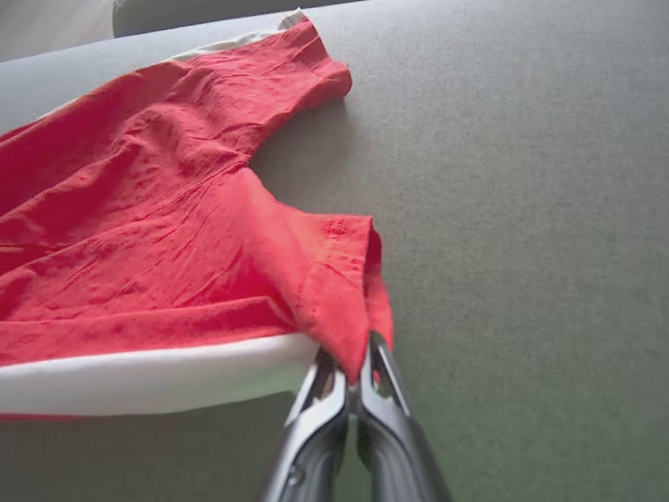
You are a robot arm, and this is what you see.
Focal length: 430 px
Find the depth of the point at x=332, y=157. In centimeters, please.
~27.3 cm
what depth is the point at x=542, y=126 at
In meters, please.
~0.249 m
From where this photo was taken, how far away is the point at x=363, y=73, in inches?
~12.3 in
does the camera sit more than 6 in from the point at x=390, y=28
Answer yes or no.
yes
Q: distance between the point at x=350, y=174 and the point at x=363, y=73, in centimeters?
~9.4 cm
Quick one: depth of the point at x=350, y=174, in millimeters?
~263 mm
